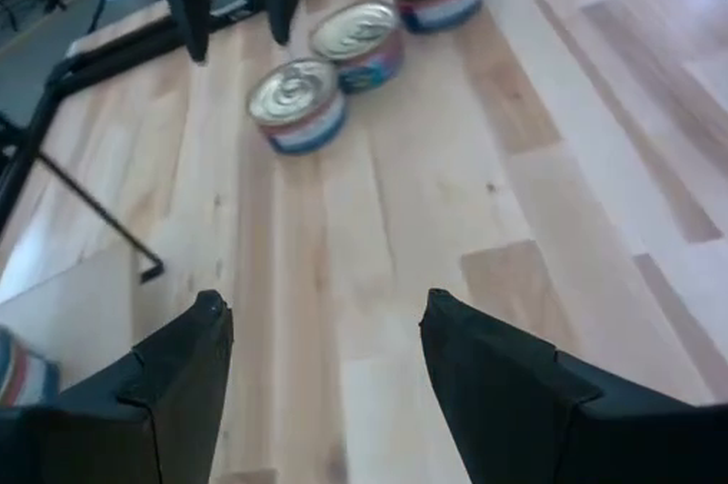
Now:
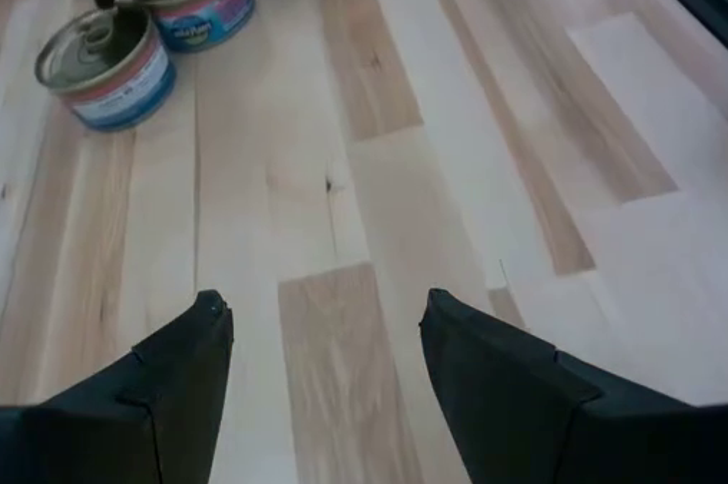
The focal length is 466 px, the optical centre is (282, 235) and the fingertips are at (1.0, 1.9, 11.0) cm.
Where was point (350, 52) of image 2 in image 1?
[493, 88]
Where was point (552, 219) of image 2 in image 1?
[680, 202]
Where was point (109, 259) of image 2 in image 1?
[316, 246]
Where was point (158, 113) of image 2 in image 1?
[337, 139]
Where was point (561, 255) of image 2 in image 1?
[690, 228]
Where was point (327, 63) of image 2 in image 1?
[474, 97]
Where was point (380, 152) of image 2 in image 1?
[530, 162]
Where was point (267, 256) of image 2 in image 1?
[447, 238]
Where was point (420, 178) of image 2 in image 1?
[566, 179]
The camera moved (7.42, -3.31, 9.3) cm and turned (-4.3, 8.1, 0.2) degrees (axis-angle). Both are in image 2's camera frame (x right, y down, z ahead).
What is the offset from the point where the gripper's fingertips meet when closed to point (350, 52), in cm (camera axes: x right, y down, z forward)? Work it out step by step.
Match in image 1: (493, 88)
Lens distortion: small
With the camera's turn undone = (493, 88) rotated by (4.3, -8.1, -0.2) degrees = (422, 57)
Shift in x = 422 − 350 = 72 px
Pixels from centre = 422 − 282 = 140 px
Depth = (focal length × move right − pixels from centre × move ahead) ÷ shift = (466 × 7.42 − 140 × 9.3) ÷ 72 = (3457.72 − 1302) ÷ 72 = 2155.72 ÷ 72 = 29.9 cm
Right of the camera = (x − centre x) × depth ÷ focal length = (350 − 282) × 29.9 ÷ 466 = 4.4 cm
Down from the camera = (y − centre y) × depth ÷ focal length = (52 − 235) × 29.9 ÷ 466 = -11.7 cm
Offset = (right, down, depth) − fingertips = (4.4, -11.7, 29.9) − (1.0, 1.9, 11.0) = (3.4, -13.6, 18.9) cm
Between the fingers? no
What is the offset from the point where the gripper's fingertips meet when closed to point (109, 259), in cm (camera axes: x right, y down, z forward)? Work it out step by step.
Match in image 1: (316, 246)
Lens distortion: small
With the camera's turn undone = (316, 246) rotated by (4.3, -8.1, -0.2) degrees = (250, 211)
Shift in x = 250 − 109 = 141 px
Pixels from centre = 250 − 282 = -32 px
Depth = (focal length × move right − pixels from centre × move ahead) ÷ shift = (466 × 7.42 − (-32) × 9.3) ÷ 141 = (3457.72 − (-297.6)) ÷ 141 = 3755.32 ÷ 141 = 26.6 cm
Right of the camera = (x − centre x) × depth ÷ focal length = (109 − 282) × 26.6 ÷ 466 = -9.9 cm
Down from the camera = (y − centre y) × depth ÷ focal length = (259 − 235) × 26.6 ÷ 466 = 1.4 cm
Offset = (right, down, depth) − fingertips = (-9.9, 1.4, 26.6) − (1.0, 1.9, 11.0) = (-10.9, -0.5, 15.6) cm
Between the fingers? no
